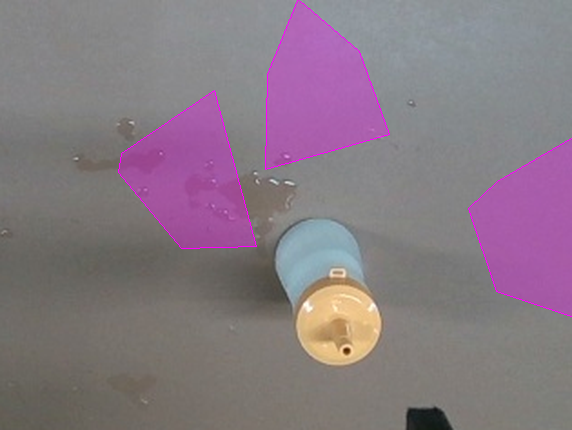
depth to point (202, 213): 59 cm
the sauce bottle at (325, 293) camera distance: 44 cm
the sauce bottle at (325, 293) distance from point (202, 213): 18 cm
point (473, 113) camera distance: 58 cm
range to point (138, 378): 62 cm
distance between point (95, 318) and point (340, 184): 24 cm
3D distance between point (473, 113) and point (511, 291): 16 cm
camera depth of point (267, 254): 60 cm
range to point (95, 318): 60 cm
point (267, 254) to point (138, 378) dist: 16 cm
